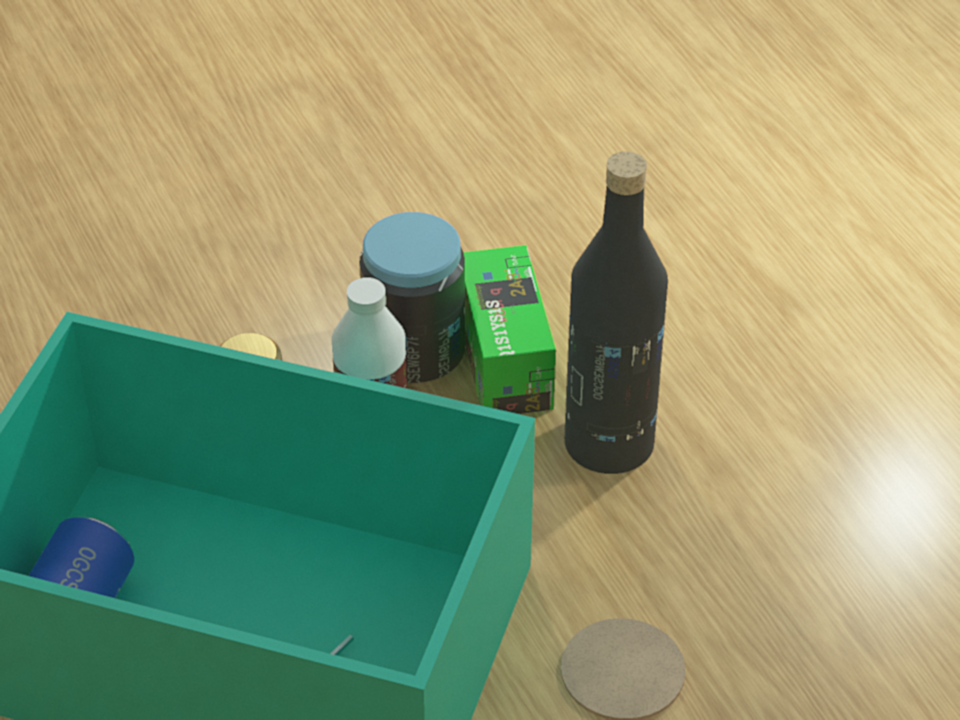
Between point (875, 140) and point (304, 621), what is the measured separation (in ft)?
2.580

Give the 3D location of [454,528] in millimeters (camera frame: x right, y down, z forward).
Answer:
(-20, 133, 1744)

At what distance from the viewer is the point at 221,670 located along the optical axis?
1.524m

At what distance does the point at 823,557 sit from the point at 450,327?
1.202 feet

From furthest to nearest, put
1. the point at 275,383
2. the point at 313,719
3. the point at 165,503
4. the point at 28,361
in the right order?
the point at 28,361
the point at 165,503
the point at 275,383
the point at 313,719

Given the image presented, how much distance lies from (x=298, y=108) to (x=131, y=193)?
0.646ft

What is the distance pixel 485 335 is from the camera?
184.2 cm

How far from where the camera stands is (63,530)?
1.701 m

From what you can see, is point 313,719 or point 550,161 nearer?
point 313,719

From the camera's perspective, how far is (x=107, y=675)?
5.159 ft

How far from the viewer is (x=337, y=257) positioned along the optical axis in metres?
2.018

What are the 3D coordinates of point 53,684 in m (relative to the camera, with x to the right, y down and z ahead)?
(-0.309, 0.235, 1.603)

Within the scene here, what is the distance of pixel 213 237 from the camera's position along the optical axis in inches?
80.22

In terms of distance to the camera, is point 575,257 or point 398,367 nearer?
point 398,367

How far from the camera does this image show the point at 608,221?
167.2 cm

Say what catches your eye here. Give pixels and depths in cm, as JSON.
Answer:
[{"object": "bottle", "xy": [616, 332], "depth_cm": 171.5}, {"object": "jar", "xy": [421, 288], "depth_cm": 182.5}]

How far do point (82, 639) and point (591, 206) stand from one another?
728 mm

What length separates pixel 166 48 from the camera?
224.0cm
